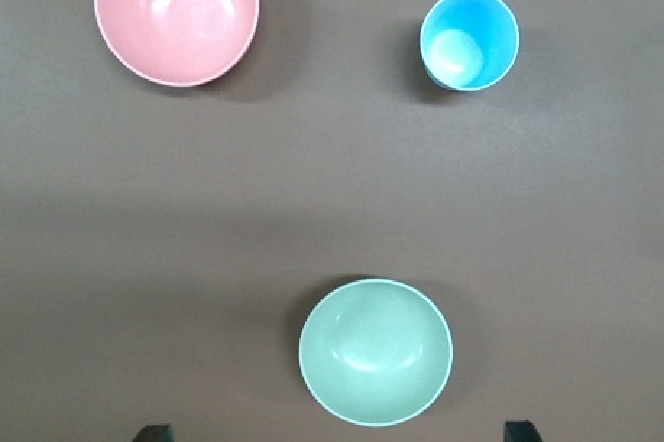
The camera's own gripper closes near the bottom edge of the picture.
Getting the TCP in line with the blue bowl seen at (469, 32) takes 9.5 cm right and 19.3 cm up.
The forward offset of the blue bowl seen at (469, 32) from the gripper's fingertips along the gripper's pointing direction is 35.9 cm.
